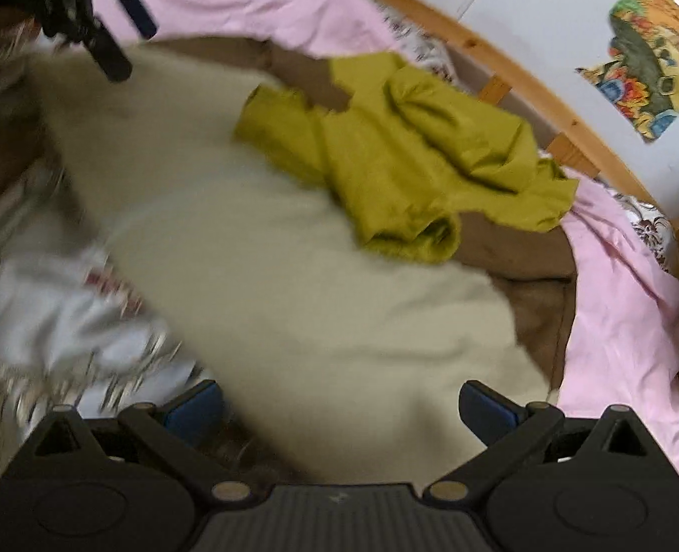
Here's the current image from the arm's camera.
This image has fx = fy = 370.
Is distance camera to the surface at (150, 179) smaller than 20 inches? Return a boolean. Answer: true
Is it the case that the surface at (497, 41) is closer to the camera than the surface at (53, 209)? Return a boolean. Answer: false
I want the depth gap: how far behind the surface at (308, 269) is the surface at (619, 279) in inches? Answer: 6.8 inches
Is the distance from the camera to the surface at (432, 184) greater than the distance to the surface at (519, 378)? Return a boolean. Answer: true
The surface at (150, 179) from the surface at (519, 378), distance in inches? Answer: 11.1 inches
